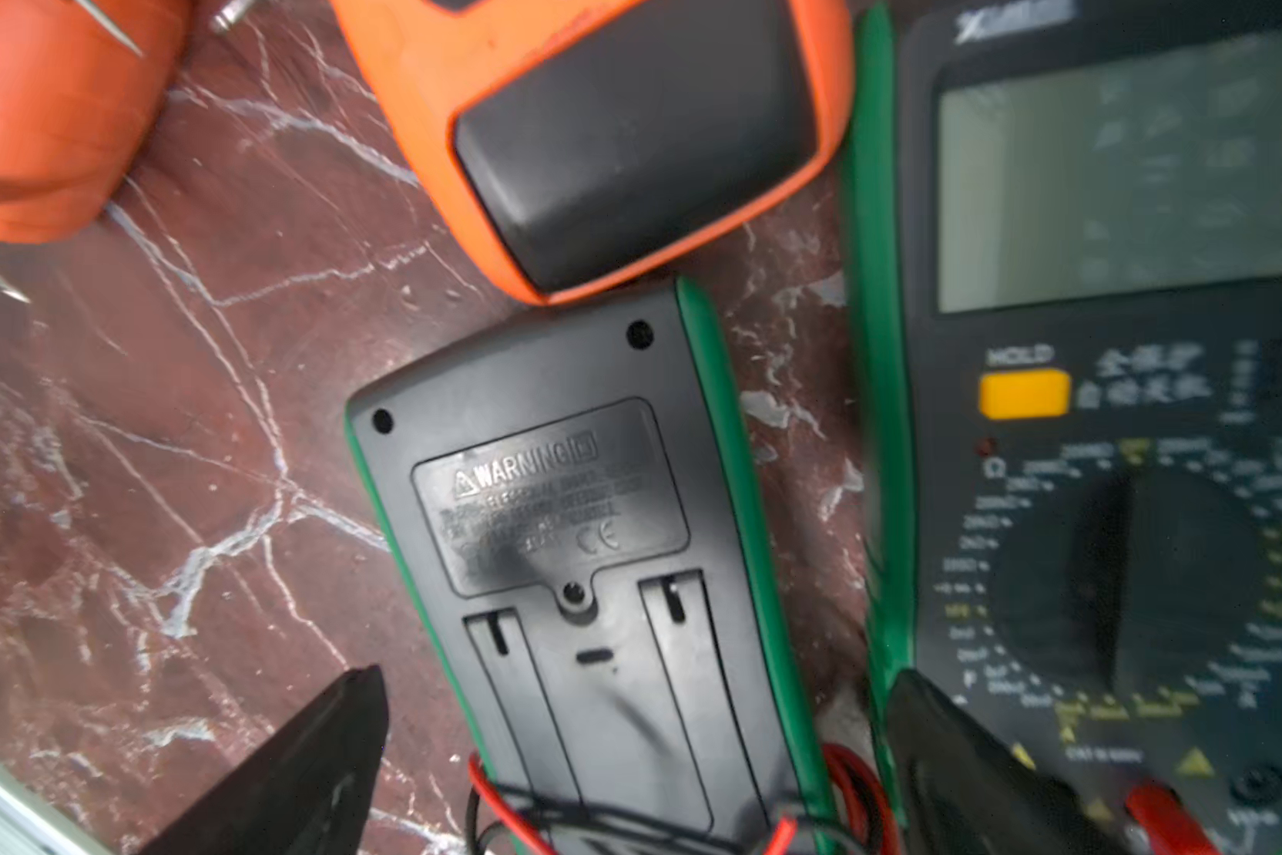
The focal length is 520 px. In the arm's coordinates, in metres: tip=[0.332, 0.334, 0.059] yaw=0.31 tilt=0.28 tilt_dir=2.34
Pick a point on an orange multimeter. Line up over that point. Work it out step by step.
Orange multimeter: pixel (611, 89)
Where the gripper would land: (640, 631)
Offset right in the image ≈ -0.005 m
Offset up in the image ≈ 0.096 m
Image right, in the arm's axes = (cos(yaw), sin(yaw)) = (cos(0.31), sin(0.31)) = (0.952, 0.305)
Image up, in the arm's axes = (-sin(yaw), cos(yaw)) = (-0.305, 0.952)
Move = offset right × image right + offset up × image up = -0.005 × (0.952, 0.305) + 0.096 × (-0.305, 0.952) = (-0.034, 0.090) m
Target = tip + move = (0.332, 0.334) + (-0.034, 0.090) = (0.298, 0.424) m
Distance to move = √((-0.034)² + 0.090²) = 0.096 m
Lined up already (within 0.02 m)? 0.096 ≥ 0.02, so no
